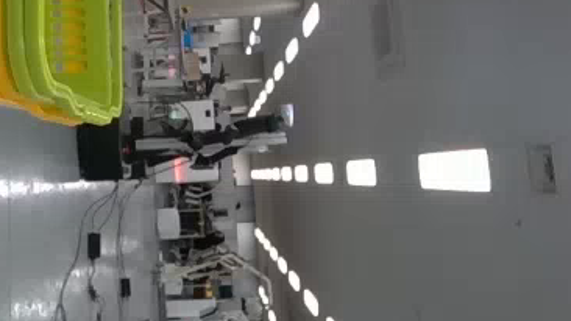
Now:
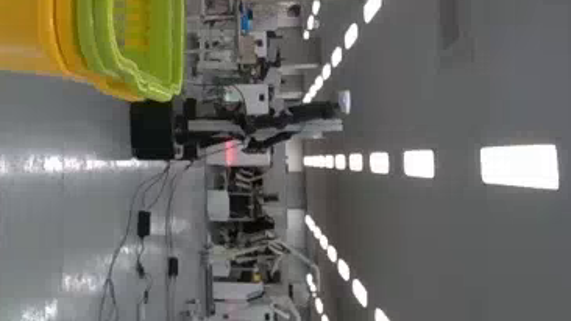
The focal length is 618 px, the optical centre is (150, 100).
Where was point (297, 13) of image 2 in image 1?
[238, 29]
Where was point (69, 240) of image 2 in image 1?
[18, 267]
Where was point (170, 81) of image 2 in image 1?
[110, 104]
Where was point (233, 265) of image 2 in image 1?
[185, 283]
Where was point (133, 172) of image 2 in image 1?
[81, 194]
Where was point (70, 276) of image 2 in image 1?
[20, 303]
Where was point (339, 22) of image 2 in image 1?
[280, 37]
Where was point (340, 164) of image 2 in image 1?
[286, 176]
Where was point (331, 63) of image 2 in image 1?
[274, 77]
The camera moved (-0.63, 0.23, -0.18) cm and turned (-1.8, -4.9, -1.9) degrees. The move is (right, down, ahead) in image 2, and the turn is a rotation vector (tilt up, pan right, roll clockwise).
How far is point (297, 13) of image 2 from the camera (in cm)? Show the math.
Same point in image 1: (238, 29)
Lens distortion: small
Without the rotation = (238, 29) rotated by (1.8, 4.9, 1.9) degrees = (296, 12)
Shift in x = 296 − 297 = -1 px, too small to triangulate
Estimated depth ≈ 776.4 cm
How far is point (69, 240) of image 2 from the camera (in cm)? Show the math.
Same point in image 1: (18, 267)
Lens distortion: small
Without the rotation = (18, 267) rotated by (1.8, 4.9, 1.9) degrees = (68, 241)
Shift in x = 68 − 69 = -1 px, too small to triangulate
Estimated depth ≈ 312.2 cm
